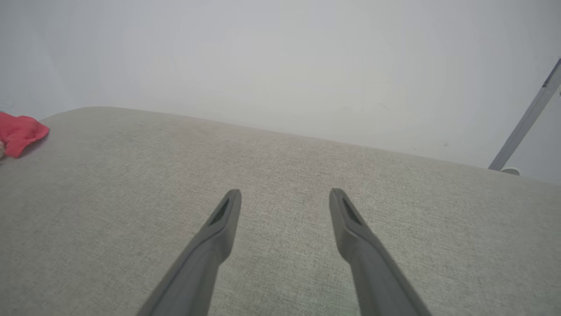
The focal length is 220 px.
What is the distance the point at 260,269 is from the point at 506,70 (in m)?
0.510

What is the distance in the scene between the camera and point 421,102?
1.412ft

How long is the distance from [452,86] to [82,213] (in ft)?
1.938

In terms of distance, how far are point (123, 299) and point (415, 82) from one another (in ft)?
1.707

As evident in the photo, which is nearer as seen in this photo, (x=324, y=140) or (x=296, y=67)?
(x=324, y=140)

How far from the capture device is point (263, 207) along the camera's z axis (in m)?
0.227

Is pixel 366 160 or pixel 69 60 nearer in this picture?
pixel 366 160

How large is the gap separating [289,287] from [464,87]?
1.525 feet

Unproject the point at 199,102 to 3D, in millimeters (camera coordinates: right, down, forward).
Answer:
(-217, -147, 585)

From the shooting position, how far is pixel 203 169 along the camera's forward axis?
0.913 feet

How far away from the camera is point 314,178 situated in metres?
0.267

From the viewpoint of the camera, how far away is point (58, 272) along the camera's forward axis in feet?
0.573

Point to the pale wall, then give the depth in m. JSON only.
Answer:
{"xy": [280, 57], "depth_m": 0.462}

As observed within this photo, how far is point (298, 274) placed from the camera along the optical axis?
0.566 ft

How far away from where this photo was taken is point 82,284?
16.7 centimetres

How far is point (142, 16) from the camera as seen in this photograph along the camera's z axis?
49.9cm

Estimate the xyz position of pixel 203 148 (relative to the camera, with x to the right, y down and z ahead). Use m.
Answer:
(-0.114, -0.013, 0.323)

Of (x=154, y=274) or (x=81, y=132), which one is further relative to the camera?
(x=81, y=132)
